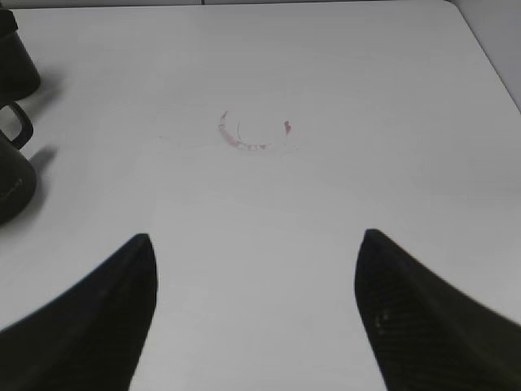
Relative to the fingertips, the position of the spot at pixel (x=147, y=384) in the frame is lower.
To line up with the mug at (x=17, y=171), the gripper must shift left.
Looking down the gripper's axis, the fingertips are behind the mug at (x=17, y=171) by 0.248 metres.
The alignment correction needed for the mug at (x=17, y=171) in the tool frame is 0.217 metres left and 0.072 metres down.
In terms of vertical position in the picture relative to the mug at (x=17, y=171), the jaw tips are further down.
